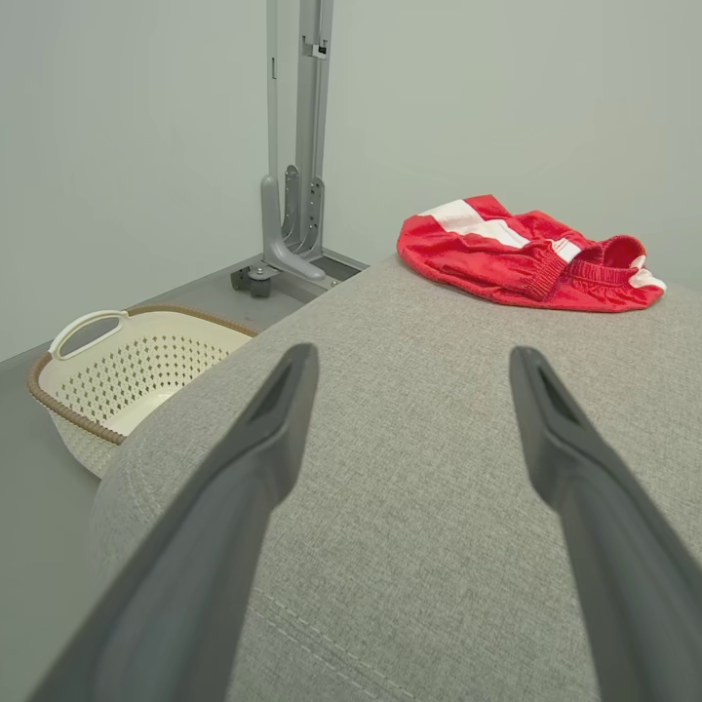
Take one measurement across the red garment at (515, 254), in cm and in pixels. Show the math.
True span ≈ 26.2 cm
Endpoints: (405, 222), (658, 297)
Span in pixels = √((658 − 405)² + (297 − 222)²) = 264 px
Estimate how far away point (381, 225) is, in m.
1.020
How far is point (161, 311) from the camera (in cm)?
70.6
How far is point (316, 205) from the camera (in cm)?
108.0
